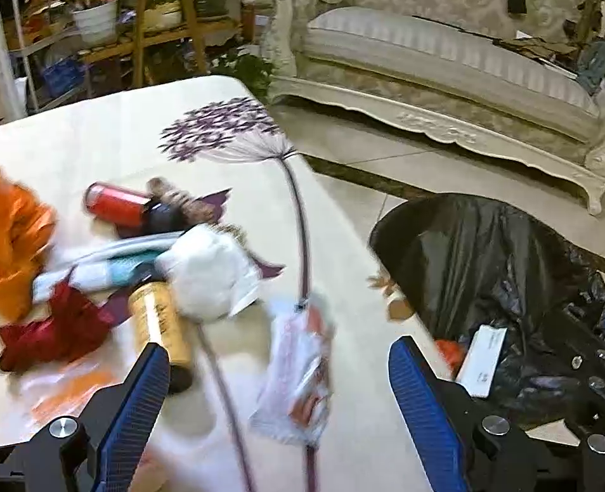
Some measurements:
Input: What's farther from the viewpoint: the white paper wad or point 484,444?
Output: The white paper wad.
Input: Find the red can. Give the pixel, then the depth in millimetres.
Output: 116,203, 225 mm
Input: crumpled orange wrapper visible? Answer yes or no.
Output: Yes.
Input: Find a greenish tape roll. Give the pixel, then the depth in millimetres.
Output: No greenish tape roll in this image.
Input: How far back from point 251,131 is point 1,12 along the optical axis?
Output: Approx. 475 mm.
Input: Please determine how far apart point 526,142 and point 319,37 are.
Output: Approx. 937 mm.
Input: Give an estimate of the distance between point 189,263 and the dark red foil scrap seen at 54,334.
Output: Approx. 74 mm.
